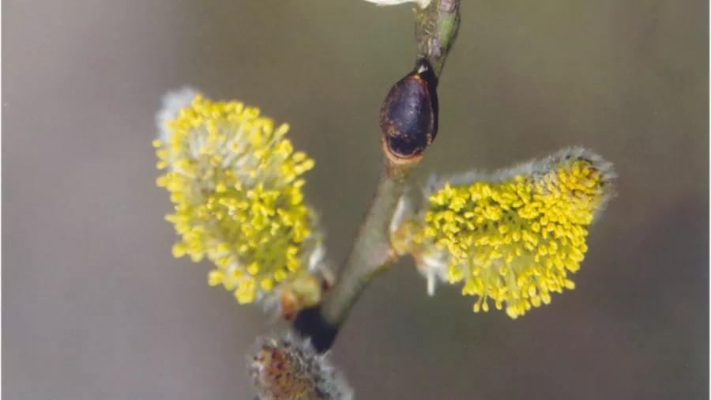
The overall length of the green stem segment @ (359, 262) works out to 2.4 centimeters.
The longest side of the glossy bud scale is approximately 1.0 centimeters.
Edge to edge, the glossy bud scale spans 0.6 centimeters.
